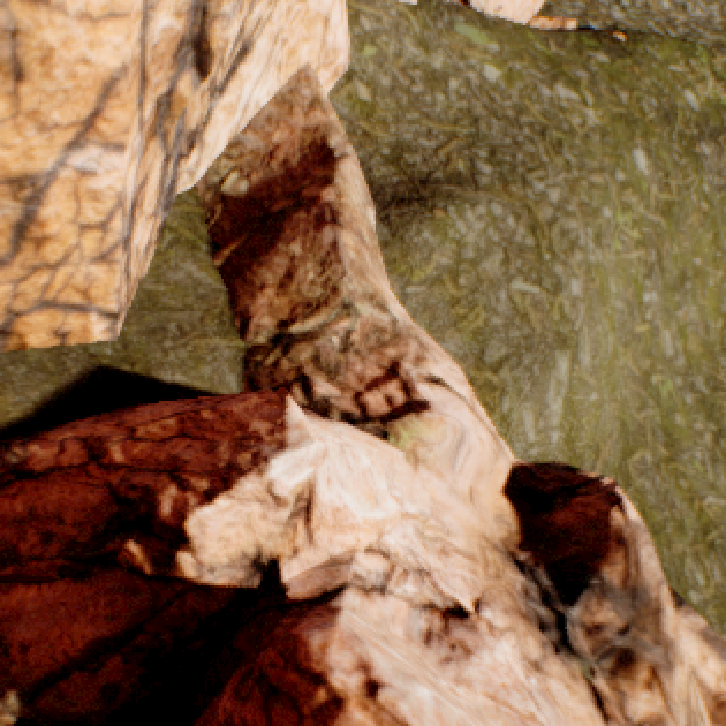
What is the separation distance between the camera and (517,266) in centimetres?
2367

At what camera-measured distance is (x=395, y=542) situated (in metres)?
13.9

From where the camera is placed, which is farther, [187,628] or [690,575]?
[690,575]

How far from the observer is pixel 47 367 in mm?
15448

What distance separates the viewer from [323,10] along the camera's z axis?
2285cm

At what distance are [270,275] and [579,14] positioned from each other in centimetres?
3685

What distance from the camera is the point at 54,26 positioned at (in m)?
11.2

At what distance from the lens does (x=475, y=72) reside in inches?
1141

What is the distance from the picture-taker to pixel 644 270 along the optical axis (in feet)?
94.4

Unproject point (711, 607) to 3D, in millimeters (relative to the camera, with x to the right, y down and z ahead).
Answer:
(11155, 7938, 23079)

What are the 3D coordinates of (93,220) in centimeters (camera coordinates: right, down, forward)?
(-507, -255, 1426)

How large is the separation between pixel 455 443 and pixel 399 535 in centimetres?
362

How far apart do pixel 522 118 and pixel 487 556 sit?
58.2ft

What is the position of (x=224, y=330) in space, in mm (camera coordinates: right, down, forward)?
(-3393, -653, 18183)

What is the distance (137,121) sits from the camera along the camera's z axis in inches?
544

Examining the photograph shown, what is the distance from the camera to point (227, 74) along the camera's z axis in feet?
65.8

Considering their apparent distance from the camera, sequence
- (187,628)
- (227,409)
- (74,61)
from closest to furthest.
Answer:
(187,628) → (74,61) → (227,409)

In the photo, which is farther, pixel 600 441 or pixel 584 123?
pixel 584 123

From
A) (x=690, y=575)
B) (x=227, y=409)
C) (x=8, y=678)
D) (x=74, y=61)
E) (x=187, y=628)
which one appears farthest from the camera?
(x=690, y=575)

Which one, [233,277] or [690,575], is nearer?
[233,277]

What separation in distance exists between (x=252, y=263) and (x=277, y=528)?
9.06 meters

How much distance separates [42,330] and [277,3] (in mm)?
10741

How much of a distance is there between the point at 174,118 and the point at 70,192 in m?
3.12
